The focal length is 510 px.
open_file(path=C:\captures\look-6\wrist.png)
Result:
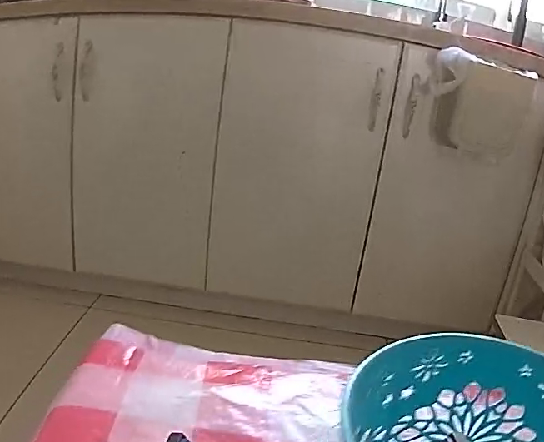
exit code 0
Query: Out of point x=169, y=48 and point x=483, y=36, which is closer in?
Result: point x=169, y=48
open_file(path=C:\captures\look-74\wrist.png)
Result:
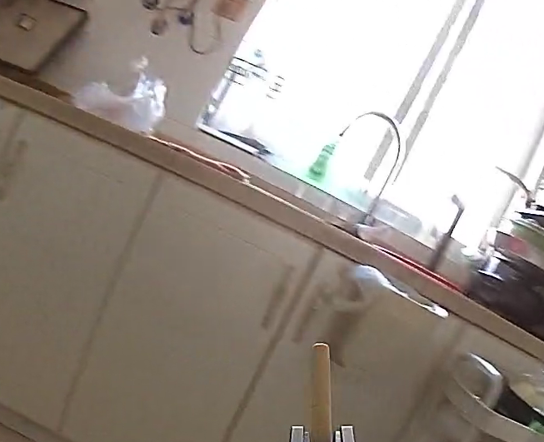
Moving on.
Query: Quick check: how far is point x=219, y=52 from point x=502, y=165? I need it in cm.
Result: 104.5
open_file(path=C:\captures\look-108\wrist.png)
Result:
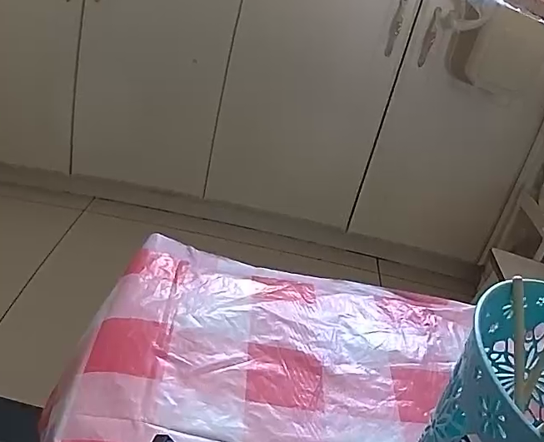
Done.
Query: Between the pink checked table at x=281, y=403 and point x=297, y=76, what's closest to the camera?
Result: pink checked table at x=281, y=403
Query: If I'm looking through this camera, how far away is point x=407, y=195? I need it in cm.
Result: 124.0
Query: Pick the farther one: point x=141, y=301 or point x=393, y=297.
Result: point x=393, y=297
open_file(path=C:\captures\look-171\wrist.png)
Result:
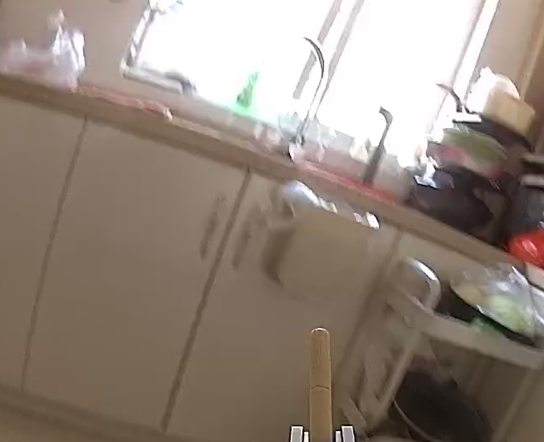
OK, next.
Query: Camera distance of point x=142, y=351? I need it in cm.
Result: 113.1
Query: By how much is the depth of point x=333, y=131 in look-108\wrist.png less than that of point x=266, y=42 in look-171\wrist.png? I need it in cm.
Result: 45.8
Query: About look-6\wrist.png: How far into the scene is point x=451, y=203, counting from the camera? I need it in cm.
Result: 113.6
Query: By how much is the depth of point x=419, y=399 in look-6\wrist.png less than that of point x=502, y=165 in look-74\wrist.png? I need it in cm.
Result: 149.0
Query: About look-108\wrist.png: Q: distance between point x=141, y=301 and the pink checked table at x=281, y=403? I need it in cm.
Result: 13.5
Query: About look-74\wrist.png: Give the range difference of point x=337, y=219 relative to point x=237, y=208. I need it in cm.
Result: 51.9
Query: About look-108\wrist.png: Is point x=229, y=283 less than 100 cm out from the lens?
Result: Yes
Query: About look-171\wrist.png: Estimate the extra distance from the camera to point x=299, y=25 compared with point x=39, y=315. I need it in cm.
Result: 56.7
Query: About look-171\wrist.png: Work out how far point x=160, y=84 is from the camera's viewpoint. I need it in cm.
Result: 157.8
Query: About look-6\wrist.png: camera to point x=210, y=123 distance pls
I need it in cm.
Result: 115.0
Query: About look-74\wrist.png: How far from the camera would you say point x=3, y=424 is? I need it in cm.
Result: 108.1
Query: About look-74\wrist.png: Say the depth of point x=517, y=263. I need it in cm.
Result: 141.4
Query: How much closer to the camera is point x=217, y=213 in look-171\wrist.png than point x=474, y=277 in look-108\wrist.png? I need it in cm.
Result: 22.7
